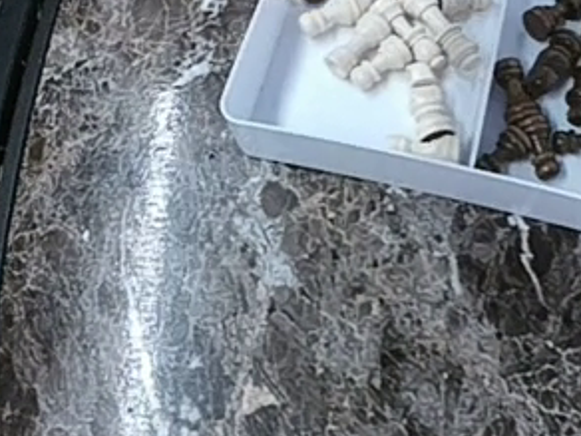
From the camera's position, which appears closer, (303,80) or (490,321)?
(490,321)

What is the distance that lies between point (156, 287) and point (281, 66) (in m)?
0.115

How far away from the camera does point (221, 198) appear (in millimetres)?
300

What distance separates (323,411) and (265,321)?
0.044 m

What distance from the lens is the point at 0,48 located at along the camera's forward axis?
34.3cm

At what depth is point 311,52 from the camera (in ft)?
1.031

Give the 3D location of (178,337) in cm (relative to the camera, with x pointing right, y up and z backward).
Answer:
(-4.8, -4.9, -28.2)

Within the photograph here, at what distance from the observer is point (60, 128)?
0.322 meters

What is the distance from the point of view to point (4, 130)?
331 mm

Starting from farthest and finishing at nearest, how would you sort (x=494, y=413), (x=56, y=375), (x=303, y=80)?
(x=303, y=80), (x=56, y=375), (x=494, y=413)

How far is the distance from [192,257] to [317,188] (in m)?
0.062

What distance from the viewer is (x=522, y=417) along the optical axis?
0.836 feet

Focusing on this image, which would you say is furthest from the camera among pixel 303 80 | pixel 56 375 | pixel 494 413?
pixel 303 80

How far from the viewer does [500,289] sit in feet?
0.894

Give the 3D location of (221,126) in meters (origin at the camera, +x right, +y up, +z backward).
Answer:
(-0.032, 0.042, -0.311)

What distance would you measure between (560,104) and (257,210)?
0.471 ft

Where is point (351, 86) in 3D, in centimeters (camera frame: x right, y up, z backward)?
(2.6, 6.0, -30.6)

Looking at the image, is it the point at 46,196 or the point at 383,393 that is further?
the point at 46,196

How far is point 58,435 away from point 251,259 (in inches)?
4.47

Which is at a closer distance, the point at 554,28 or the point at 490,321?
the point at 490,321

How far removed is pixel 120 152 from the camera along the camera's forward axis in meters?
0.313

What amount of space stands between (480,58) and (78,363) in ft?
0.728

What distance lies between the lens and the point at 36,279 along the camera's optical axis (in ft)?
0.979
